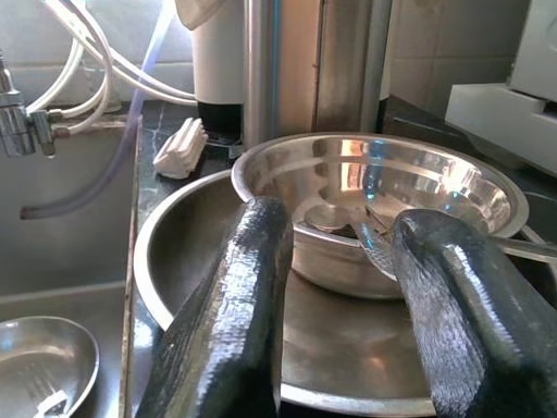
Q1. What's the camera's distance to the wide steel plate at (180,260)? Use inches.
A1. 8.8 inches

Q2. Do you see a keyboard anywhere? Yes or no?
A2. no

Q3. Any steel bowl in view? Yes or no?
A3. yes

